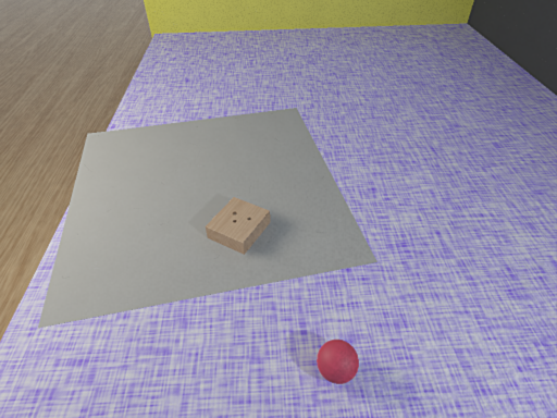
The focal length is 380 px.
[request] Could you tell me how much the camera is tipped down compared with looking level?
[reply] 44 degrees
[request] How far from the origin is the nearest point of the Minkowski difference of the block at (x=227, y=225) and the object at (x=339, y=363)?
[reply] 7 inches
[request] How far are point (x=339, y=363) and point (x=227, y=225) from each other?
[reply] 9 inches
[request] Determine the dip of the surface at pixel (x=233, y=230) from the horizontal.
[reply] 0 degrees
